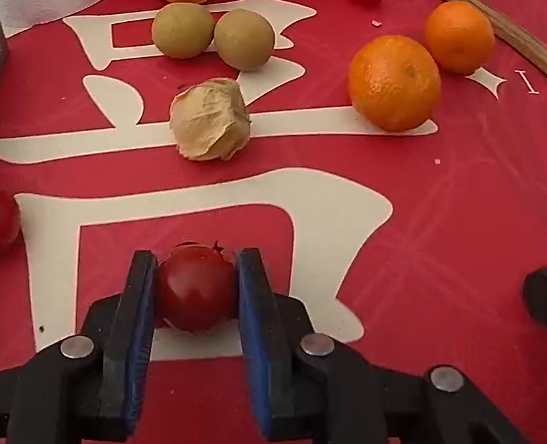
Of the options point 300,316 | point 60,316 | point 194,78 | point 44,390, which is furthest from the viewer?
point 194,78

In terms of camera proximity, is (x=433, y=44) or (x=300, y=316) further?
(x=433, y=44)

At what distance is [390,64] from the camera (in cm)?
14.7

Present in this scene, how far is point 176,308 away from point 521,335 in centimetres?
11.8

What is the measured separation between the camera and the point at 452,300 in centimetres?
13.7

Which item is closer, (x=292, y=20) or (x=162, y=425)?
(x=162, y=425)

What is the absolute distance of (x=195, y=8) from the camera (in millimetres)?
164

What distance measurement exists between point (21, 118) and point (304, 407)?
6.09 inches

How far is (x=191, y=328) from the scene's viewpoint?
0.112 metres

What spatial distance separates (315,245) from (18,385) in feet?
0.328

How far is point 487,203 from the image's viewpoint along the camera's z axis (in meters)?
0.159

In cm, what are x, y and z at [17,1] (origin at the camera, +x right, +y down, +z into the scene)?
(-12.7, -11.0, 17.0)

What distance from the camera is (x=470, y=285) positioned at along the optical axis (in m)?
0.141

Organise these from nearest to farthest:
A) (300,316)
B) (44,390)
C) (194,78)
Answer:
(44,390)
(300,316)
(194,78)

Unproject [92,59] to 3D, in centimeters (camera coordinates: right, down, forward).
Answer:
(-8.1, -7.3, 17.5)

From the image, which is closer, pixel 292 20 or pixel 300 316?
pixel 300 316

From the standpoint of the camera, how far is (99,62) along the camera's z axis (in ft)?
0.570

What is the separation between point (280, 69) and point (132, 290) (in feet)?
0.414

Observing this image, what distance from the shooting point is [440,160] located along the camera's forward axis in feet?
0.548

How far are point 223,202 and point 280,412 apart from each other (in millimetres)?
87

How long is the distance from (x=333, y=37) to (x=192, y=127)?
10.4 centimetres

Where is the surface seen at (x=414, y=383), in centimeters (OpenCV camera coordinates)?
(2.9, 3.3, 8.0)

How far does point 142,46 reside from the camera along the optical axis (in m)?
0.182
